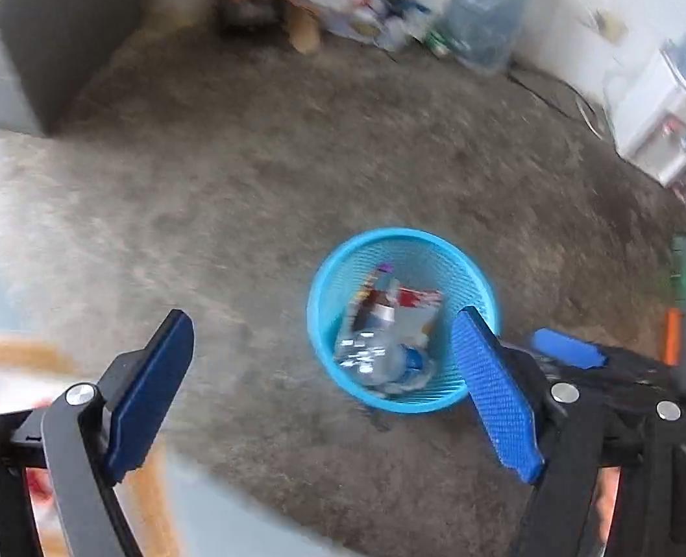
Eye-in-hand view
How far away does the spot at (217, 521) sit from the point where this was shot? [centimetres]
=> ~16.7 centimetres
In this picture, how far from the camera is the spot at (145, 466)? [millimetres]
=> ~172 millimetres
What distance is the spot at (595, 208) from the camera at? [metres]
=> ~0.943 metres
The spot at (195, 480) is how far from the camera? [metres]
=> ~0.175 metres
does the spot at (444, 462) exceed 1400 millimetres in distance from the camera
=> no
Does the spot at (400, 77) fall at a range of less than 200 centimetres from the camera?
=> yes
